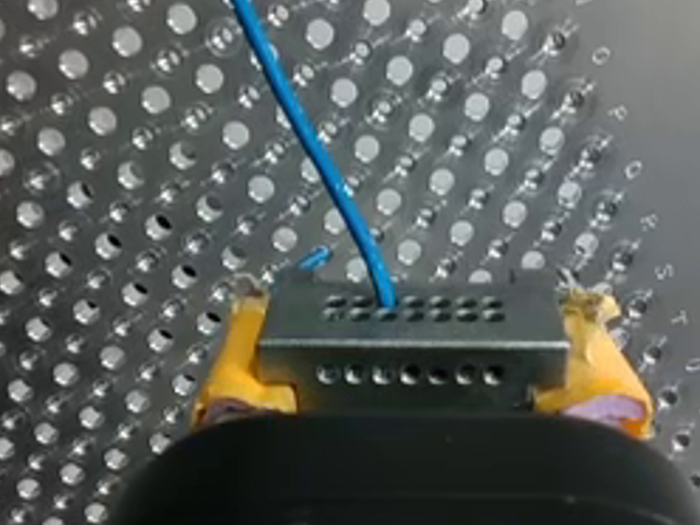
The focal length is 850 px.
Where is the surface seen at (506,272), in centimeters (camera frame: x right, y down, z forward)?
(5.7, 0.4, 30.4)

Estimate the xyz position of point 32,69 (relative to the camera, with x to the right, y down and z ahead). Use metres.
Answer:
(-0.104, -0.064, 0.294)

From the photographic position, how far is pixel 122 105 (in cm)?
29.5

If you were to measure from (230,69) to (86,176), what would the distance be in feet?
0.210

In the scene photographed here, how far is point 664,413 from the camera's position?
317mm

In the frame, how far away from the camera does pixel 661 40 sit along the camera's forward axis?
27.2 cm

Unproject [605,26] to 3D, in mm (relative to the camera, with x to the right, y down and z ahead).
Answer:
(82, -76, 272)

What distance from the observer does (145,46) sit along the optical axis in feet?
0.946

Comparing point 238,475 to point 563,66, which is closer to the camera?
point 238,475

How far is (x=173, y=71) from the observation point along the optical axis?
0.291m

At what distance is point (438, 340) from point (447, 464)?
0.121 feet

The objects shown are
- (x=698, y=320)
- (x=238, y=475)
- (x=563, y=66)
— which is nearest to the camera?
(x=238, y=475)

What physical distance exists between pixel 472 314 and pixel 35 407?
0.259 meters

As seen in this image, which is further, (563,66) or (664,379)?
(664,379)

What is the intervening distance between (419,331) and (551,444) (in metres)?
0.038

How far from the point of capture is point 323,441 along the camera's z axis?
89mm

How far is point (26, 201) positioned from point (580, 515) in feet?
0.893

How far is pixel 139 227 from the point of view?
310 mm

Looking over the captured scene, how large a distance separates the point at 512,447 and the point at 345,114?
214 millimetres

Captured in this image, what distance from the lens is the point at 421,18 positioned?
0.905ft

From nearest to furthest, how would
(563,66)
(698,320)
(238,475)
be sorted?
1. (238,475)
2. (563,66)
3. (698,320)

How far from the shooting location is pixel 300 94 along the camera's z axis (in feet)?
0.944

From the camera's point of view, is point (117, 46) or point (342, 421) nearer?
point (342, 421)
